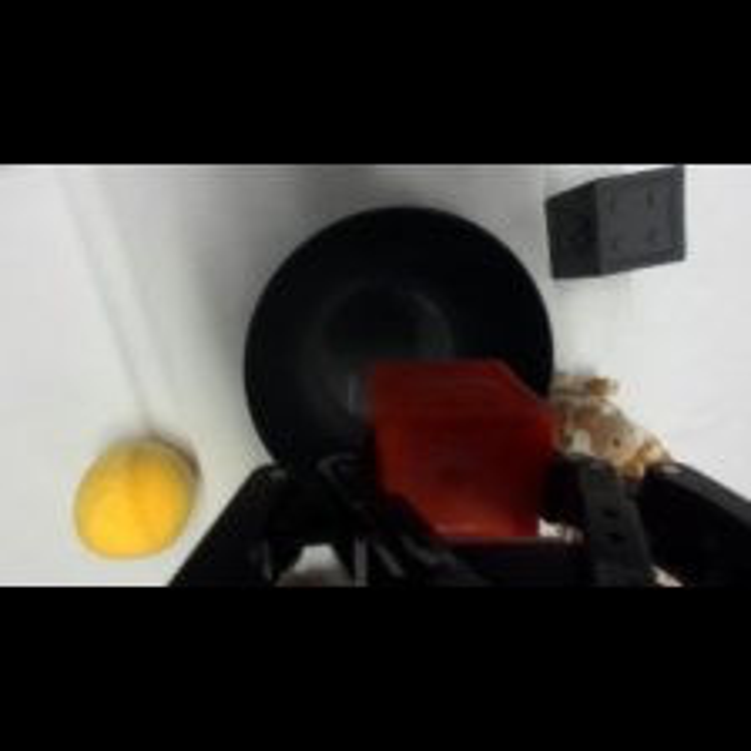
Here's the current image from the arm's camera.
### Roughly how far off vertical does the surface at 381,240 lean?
About 24°

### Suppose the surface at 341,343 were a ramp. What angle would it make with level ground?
About 1°

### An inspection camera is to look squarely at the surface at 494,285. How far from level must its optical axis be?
About 23°

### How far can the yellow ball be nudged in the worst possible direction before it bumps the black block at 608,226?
About 27.7 centimetres

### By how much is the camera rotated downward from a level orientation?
About 79°

